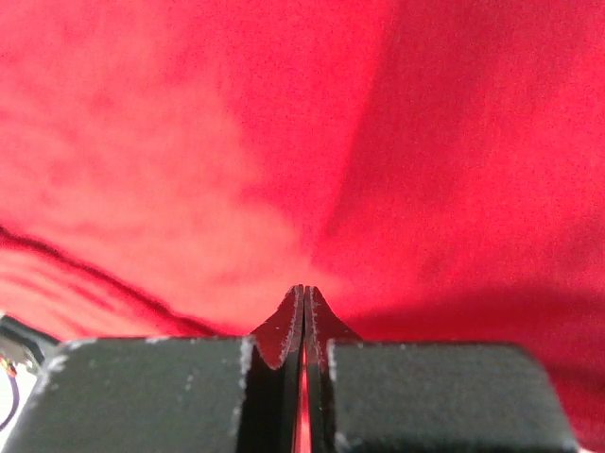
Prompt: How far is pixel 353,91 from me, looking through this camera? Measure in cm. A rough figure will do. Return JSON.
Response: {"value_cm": 12}

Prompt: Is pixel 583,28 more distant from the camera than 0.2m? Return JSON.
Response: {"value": false}

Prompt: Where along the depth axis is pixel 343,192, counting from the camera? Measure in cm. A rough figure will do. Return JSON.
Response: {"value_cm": 14}

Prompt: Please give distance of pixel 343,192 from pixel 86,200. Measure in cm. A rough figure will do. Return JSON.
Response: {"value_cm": 16}

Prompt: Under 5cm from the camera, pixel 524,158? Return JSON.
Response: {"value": false}

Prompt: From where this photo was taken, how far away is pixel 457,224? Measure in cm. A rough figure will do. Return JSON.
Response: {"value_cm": 13}

